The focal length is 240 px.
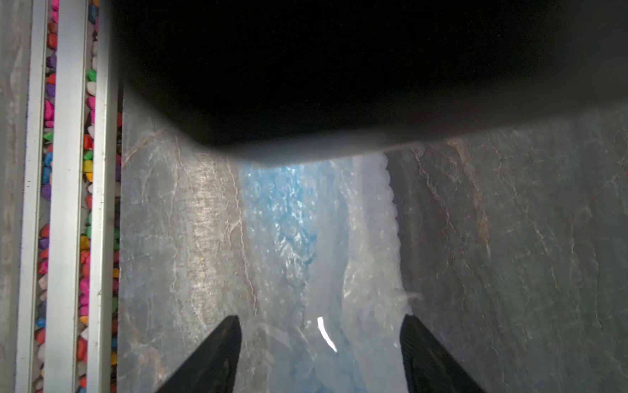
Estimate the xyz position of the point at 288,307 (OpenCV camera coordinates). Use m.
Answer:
(-0.020, 0.082, 0.191)

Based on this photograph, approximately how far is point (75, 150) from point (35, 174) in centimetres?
3.2

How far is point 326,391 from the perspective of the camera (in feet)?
0.62

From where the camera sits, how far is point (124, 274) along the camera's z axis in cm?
18.5

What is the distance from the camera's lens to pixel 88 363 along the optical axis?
182mm

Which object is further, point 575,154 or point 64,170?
point 575,154

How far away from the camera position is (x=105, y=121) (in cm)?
19.0

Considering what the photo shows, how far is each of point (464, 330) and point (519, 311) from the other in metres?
0.05

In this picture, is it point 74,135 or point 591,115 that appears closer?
point 74,135

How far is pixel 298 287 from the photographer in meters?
0.19

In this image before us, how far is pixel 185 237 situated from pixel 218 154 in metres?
0.07

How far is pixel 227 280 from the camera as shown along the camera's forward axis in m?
0.19

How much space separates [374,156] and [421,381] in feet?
0.50

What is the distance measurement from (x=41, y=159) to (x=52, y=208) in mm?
37

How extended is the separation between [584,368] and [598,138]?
0.19m

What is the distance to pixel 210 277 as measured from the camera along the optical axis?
7.41 inches

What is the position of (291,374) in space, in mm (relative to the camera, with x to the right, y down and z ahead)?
(-17, 129, 188)

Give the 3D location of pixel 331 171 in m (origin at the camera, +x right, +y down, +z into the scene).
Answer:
(0.015, -0.019, 0.198)

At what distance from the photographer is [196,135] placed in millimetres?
193

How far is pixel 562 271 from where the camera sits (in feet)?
0.68

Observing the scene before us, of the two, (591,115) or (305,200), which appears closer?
(305,200)
